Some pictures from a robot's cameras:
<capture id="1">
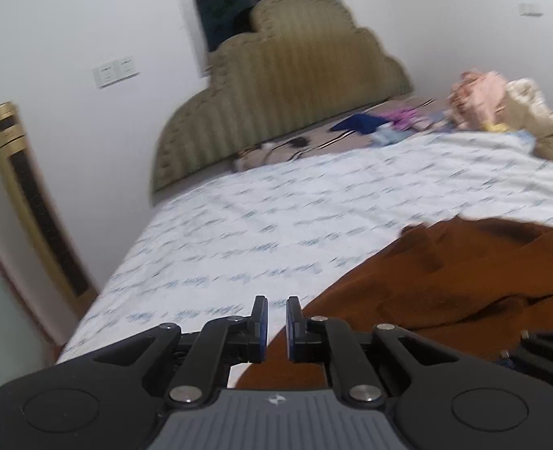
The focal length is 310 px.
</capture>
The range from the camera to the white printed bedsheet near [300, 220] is 57.2 centimetres.
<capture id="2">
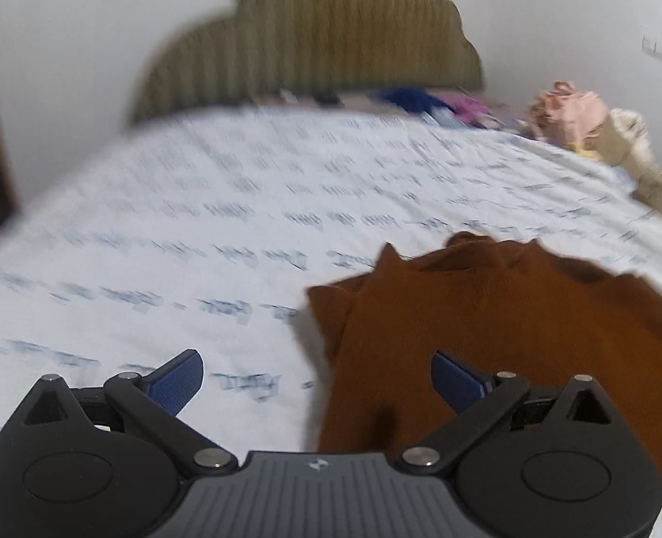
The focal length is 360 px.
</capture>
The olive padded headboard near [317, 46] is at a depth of 117.8 centimetres.
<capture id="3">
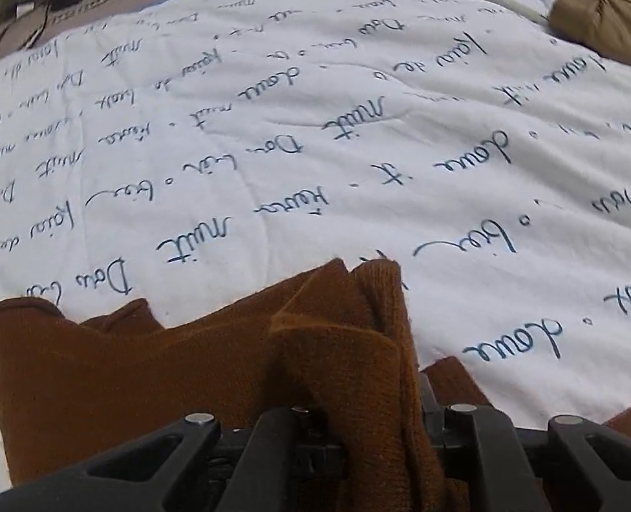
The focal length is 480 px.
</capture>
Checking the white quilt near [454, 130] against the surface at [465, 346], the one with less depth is the surface at [465, 346].
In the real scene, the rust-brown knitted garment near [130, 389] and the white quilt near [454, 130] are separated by 23.5 centimetres, point to point.
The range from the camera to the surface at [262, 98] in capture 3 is 34.8 centimetres.
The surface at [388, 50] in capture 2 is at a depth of 139.9 centimetres.
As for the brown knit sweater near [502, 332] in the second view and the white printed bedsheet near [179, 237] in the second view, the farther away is the white printed bedsheet.
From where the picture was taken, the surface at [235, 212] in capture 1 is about 64.5 centimetres away.
